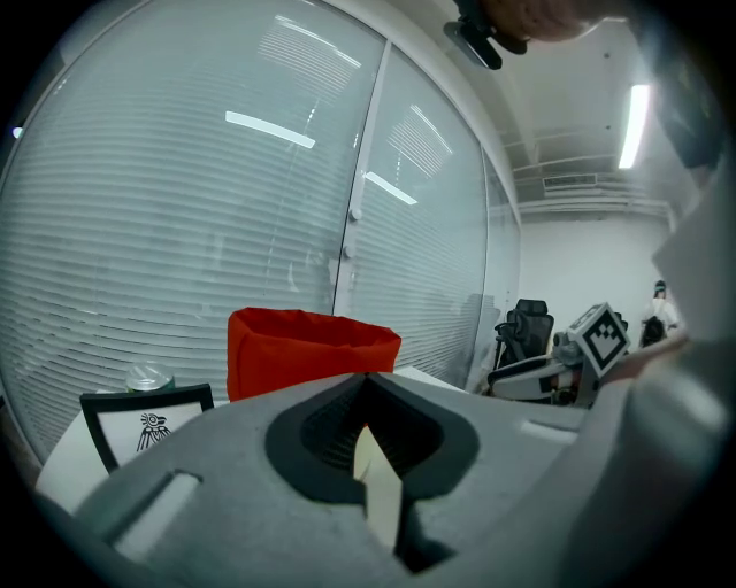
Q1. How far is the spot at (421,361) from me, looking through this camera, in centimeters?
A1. approx. 68.8 centimeters

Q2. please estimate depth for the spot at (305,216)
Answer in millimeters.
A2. approx. 355 millimeters

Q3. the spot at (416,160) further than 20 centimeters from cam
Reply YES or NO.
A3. YES

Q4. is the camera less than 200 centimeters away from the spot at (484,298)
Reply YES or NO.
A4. YES

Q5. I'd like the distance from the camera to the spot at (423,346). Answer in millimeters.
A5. approx. 686 millimeters

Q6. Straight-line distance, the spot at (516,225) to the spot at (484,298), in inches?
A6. approx. 83.3 inches

